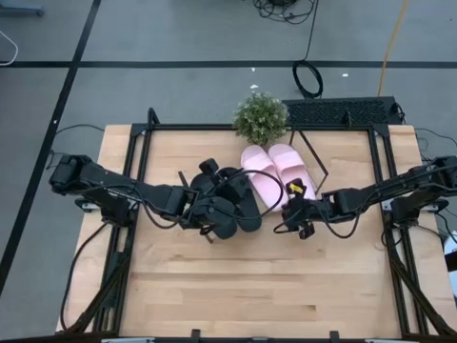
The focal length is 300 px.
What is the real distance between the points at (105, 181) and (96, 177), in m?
0.02
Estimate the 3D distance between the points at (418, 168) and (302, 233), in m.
0.38
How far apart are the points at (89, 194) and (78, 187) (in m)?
0.11
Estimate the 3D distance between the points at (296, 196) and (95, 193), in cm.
55.2
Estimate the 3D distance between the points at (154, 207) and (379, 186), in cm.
52.0
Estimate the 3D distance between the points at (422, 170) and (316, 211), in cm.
26.0
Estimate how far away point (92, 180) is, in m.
0.64
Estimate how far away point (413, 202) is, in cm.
83.8
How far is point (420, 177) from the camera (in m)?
0.67
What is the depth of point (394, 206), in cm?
91.8
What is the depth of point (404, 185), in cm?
68.6
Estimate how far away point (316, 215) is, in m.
0.78
